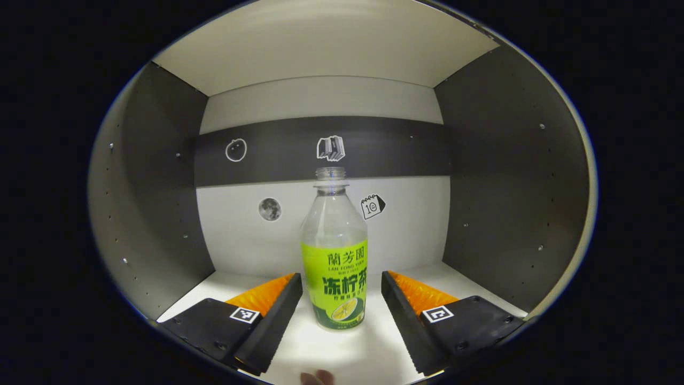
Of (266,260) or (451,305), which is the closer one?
(451,305)

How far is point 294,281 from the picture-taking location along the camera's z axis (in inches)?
5.32

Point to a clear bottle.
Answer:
(335,251)

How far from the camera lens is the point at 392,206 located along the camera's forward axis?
0.282 meters

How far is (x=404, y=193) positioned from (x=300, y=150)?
19.2 centimetres

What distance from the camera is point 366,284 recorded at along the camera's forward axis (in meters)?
0.151

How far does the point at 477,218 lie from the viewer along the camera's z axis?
0.212 m

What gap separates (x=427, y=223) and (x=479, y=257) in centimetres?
12.9

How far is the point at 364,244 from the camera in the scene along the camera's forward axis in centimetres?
14.0

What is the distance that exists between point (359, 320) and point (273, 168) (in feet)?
0.909

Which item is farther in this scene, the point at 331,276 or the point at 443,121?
the point at 443,121

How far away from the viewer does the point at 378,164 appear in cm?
27.2

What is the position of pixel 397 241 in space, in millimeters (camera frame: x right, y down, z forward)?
(103, 97, 291)

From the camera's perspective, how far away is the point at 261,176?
25.9cm

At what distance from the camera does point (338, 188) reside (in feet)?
0.464

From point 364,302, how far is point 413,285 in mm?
68

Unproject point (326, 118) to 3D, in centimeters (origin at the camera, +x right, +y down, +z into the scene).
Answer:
(-2.4, -14.5, 25.8)

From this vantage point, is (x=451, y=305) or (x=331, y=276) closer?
(x=451, y=305)
